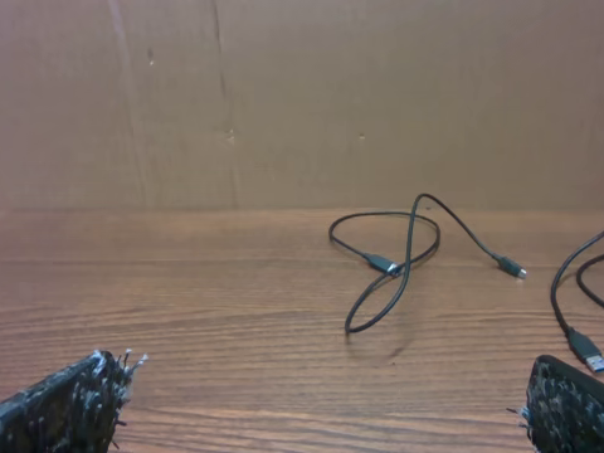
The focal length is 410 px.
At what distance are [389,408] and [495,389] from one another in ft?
0.28

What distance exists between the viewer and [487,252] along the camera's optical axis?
47.6 cm

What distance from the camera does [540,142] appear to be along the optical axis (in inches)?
21.99

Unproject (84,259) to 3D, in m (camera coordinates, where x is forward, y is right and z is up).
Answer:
(0.535, -0.273, -0.042)

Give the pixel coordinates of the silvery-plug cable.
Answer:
[585,350]

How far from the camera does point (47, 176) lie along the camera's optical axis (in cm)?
67.3

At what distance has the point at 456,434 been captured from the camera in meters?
0.28

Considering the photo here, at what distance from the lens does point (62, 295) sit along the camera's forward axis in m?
0.47

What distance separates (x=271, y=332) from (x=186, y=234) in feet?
0.84

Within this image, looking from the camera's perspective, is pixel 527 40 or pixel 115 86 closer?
pixel 527 40

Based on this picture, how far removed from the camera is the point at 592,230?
0.53 m

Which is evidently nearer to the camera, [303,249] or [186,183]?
[303,249]

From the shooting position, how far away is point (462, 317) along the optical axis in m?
0.39

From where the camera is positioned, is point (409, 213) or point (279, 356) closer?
point (279, 356)

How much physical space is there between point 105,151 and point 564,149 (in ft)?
2.24

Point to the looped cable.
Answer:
(391, 267)

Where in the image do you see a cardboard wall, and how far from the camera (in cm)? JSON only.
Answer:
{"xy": [311, 101], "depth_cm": 57.5}

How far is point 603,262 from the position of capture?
0.46 m

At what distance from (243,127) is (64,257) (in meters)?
0.29

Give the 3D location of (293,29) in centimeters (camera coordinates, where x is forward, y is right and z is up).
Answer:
(53.8, -1.0, 26.0)
